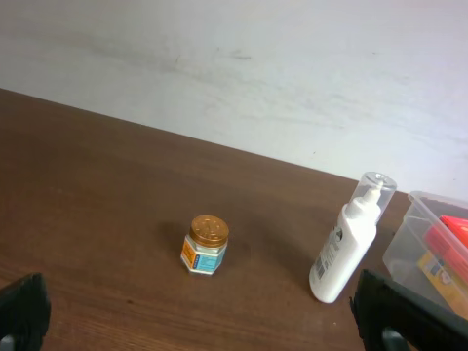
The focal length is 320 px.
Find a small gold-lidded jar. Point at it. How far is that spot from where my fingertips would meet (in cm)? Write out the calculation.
Where the fingertips would meet: pixel (202, 288), depth ~ 9.5 cm
Small gold-lidded jar: pixel (205, 245), depth ~ 30.3 cm
Forward = object depth - fingertip depth = 30.3 - 9.5 = 20.8 cm
Right of the fingertips ~ 0.1 cm
Down from the fingertips ~ 3.2 cm
Distance = sqrt(forward**2 + right**2 + down**2) = sqrt(20.8**2 + 0.1**2 + 3.2**2) = 21.0 cm
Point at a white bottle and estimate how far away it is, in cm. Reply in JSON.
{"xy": [352, 235], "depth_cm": 28.1}
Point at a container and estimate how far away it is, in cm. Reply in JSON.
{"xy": [432, 264], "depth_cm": 33.0}
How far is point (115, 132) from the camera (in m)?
0.586
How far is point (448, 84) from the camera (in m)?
0.520
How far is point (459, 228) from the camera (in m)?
0.353
